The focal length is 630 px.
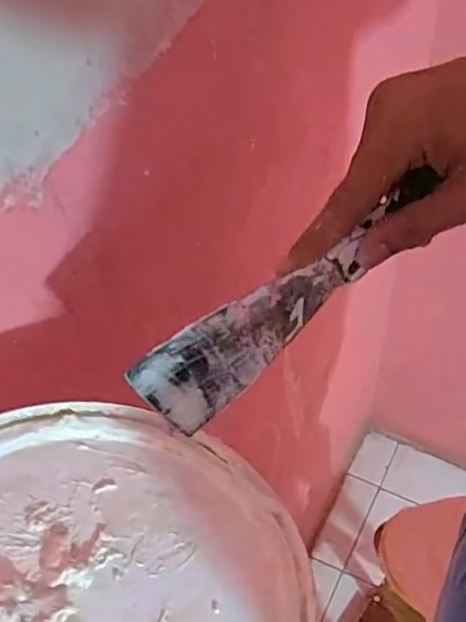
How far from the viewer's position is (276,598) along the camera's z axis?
264 mm

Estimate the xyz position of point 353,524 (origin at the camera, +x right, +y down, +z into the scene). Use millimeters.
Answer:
(402, 715, 2016)

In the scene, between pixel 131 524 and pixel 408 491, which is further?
pixel 408 491

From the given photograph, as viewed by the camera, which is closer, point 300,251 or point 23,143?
point 300,251

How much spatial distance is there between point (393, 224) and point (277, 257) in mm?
676

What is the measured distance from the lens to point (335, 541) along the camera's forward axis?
199.0 centimetres

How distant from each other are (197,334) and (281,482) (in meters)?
1.275

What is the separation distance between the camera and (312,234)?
0.969 ft

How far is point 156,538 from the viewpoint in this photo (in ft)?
0.898

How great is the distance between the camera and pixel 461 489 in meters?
2.059

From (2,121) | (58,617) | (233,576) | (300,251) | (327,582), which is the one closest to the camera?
(58,617)

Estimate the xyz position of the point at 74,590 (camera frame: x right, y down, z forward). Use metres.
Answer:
(-0.062, 0.111, 0.248)

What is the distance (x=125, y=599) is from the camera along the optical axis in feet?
0.823

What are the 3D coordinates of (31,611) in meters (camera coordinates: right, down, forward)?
(-0.074, 0.112, 0.235)

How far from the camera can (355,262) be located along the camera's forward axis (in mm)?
300

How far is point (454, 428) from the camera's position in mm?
1808

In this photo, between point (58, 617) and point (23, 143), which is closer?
point (58, 617)

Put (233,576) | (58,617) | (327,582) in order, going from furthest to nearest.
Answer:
(327,582) → (233,576) → (58,617)

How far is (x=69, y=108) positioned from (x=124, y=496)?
205 millimetres

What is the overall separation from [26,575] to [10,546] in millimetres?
14

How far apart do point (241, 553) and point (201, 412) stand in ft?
0.230

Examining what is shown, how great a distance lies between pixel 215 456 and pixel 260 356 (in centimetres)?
5.4

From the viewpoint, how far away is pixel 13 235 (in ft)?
1.178
